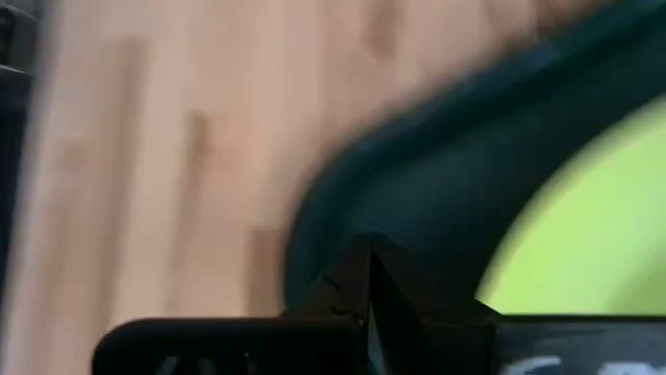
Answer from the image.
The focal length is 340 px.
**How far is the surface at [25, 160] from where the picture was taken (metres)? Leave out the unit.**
0.243

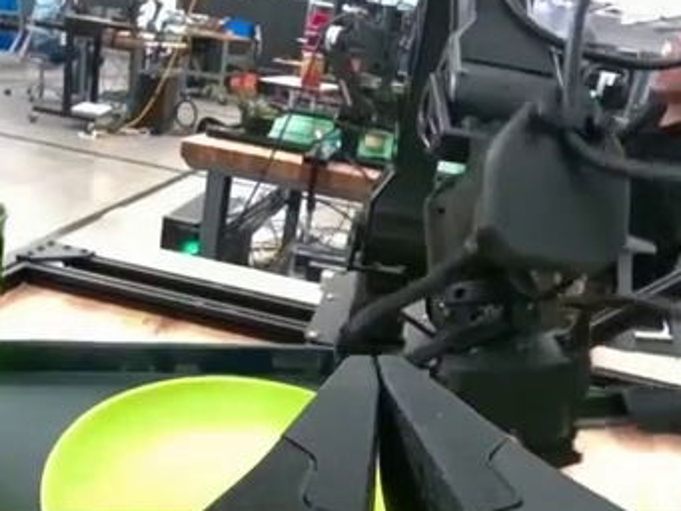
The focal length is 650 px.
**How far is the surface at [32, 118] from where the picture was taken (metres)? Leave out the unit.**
5.383

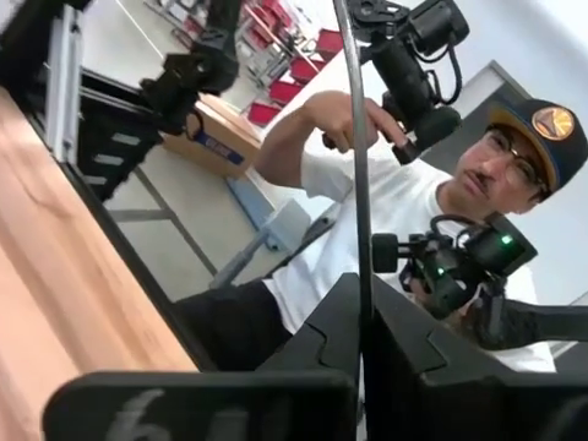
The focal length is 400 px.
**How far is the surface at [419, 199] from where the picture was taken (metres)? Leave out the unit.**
0.852

